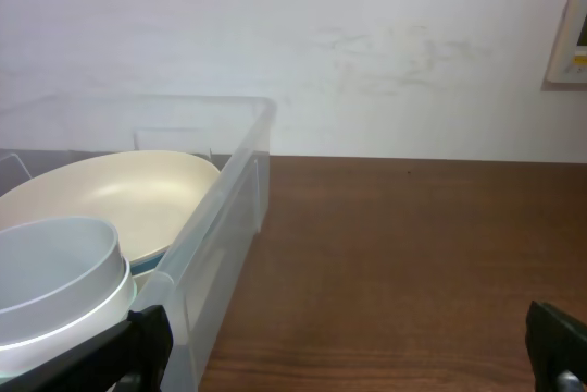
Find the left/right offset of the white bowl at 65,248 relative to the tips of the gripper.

6.6 in left, more or less.

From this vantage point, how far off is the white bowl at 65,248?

Looks like 8.4 in.

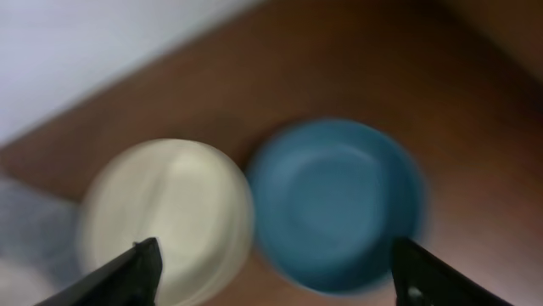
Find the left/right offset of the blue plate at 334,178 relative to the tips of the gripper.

3.4 in right, more or less.

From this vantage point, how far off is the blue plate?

Looks like 14.4 in.

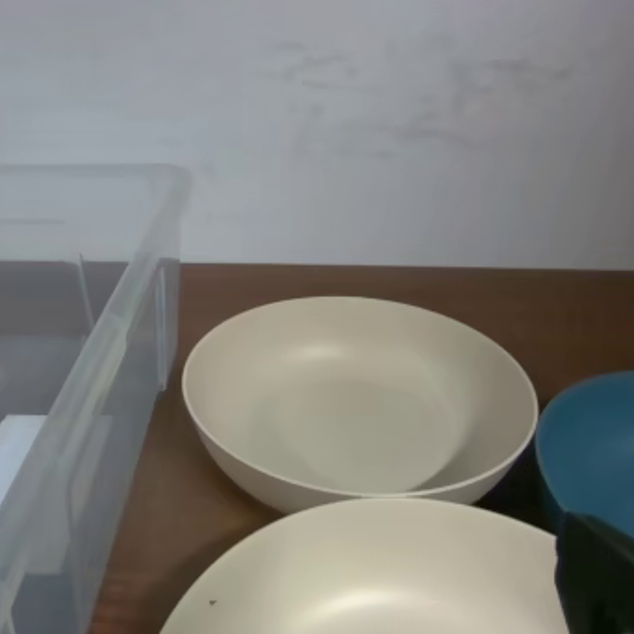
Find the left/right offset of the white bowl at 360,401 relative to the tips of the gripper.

3.2 in right, more or less.

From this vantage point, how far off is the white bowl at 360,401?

Looks like 16.1 in.

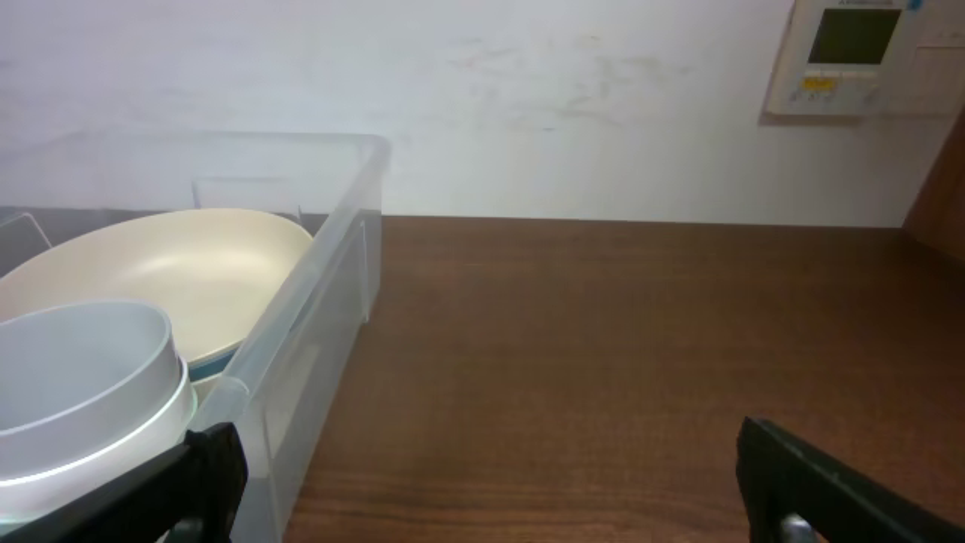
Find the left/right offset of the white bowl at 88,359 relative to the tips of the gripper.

6.7 in left, more or less.

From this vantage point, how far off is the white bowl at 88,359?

Looks like 8.3 in.

